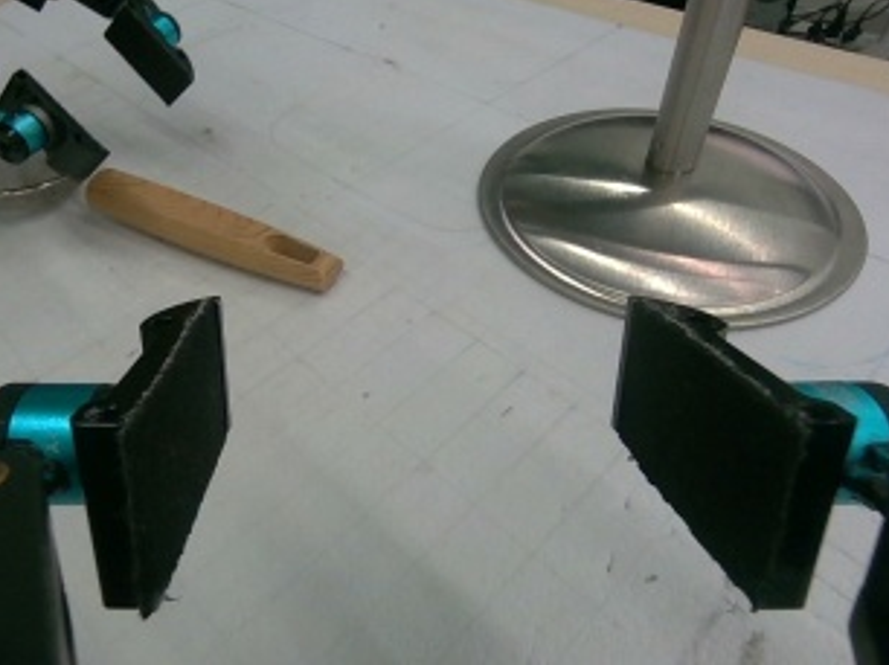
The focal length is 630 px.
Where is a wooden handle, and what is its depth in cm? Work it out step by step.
Position in the image: (155, 207)
Edge pixels: (204, 255), (222, 206)
Span in the image = √((222 − 204)² + (255 − 206)²) = 52 px
Actual span ≈ 2.1 cm
Depth = focal length × actual span / span in the image = 630 × 2.1 / 52 = 25.4 cm
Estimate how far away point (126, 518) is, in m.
0.073
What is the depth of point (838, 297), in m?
0.219
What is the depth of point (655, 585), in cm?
15.8
